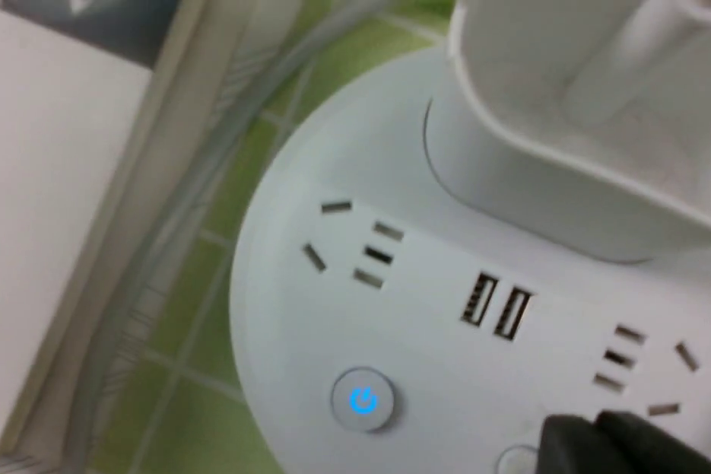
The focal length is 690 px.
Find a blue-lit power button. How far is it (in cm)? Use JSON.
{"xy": [363, 389], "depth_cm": 16.6}
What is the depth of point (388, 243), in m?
0.17
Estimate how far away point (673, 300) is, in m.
0.17
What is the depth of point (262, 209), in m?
0.17
